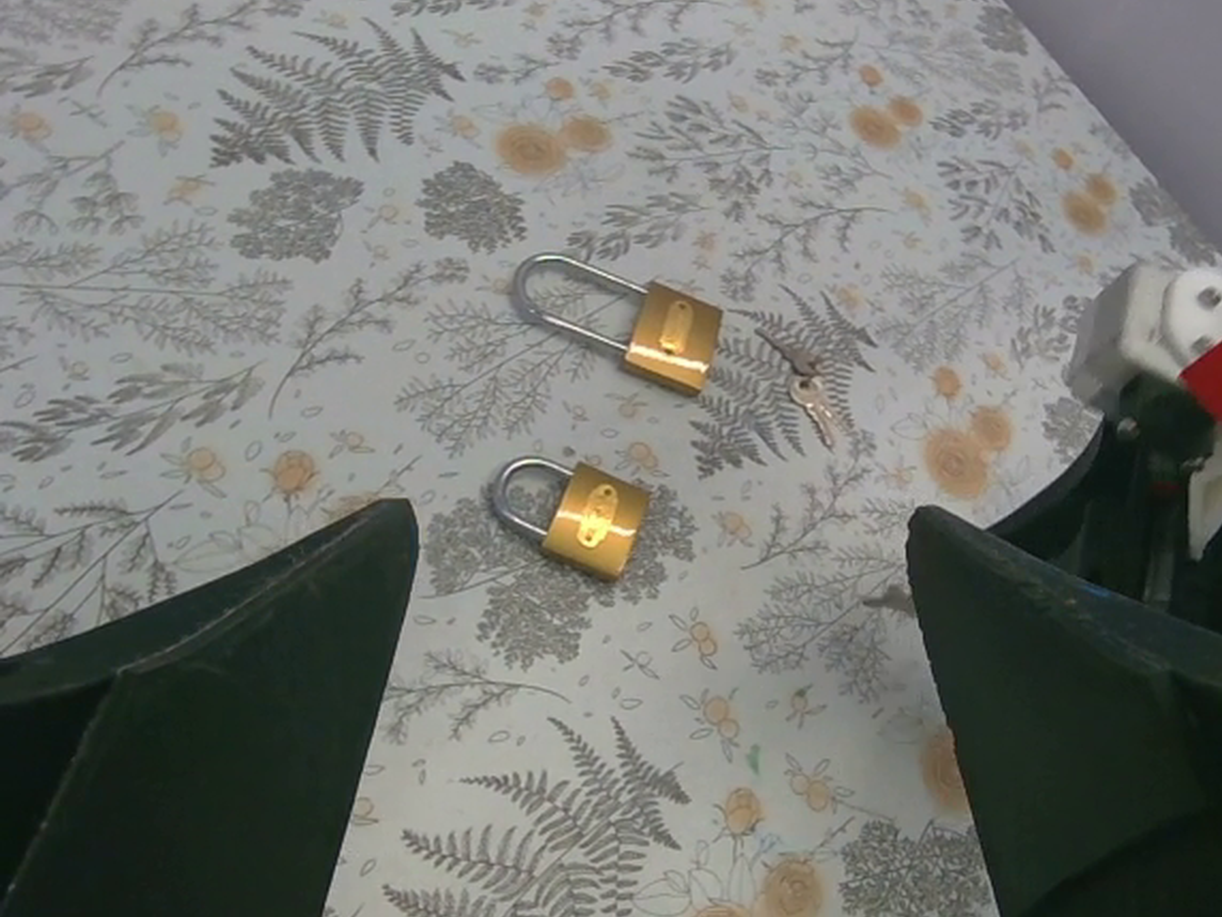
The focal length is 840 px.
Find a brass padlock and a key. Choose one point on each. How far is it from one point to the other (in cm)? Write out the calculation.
Brass padlock: pixel (590, 535), depth ≈ 38.8 cm
Key: pixel (804, 390), depth ≈ 48.3 cm
Difference across the image ≈ 13.4 cm
Depth difference = 48.3 - 38.8 = 9.5 cm
Straight-line distance = √(difference across the image² + depth difference²) = √(13.4² + 9.5²) = 16.4 cm
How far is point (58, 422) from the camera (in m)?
0.354
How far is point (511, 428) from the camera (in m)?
0.417
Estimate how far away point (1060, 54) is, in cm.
73.8
